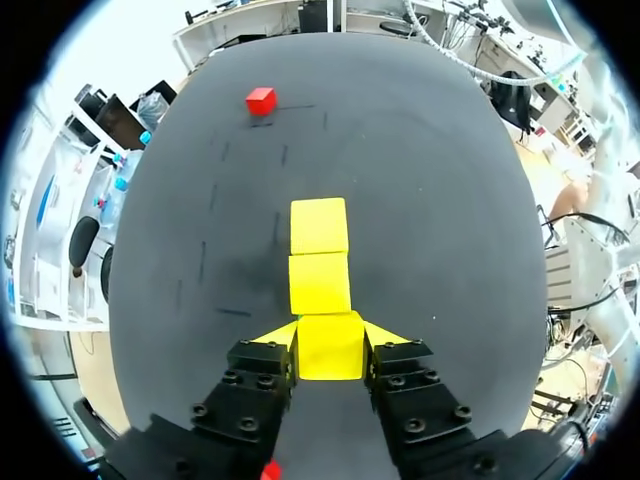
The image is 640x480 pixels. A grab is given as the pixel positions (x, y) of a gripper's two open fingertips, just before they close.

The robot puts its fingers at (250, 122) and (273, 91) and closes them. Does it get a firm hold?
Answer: Yes

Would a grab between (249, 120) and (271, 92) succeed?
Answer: Yes

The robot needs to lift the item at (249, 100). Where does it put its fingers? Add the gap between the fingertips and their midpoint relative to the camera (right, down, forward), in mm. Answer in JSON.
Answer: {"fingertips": [[240, 112], [286, 99]], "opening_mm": 69, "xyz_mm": [-97, -201, 245]}

